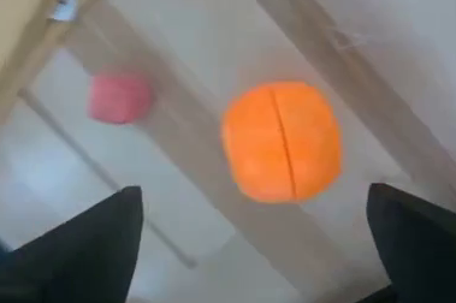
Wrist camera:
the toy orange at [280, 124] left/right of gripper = right
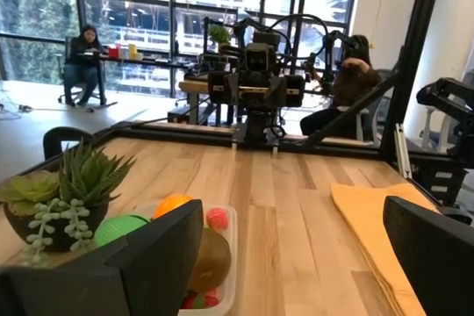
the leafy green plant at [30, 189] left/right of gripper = left
